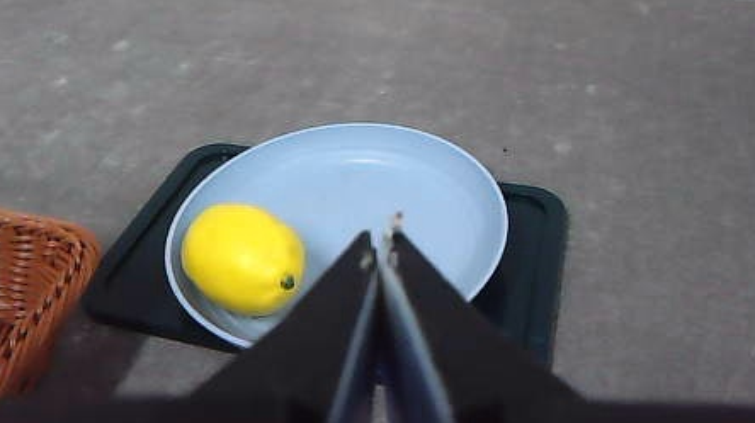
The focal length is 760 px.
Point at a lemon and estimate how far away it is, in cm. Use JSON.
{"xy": [244, 257], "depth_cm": 39.5}
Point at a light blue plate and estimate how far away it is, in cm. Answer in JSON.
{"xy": [335, 182], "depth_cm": 51.0}
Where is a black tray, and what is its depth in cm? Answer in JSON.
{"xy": [131, 296], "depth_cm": 44.3}
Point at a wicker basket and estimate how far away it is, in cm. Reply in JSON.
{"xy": [24, 267], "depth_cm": 42.2}
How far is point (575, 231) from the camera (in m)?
0.479
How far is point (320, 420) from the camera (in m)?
0.074
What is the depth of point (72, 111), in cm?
62.2
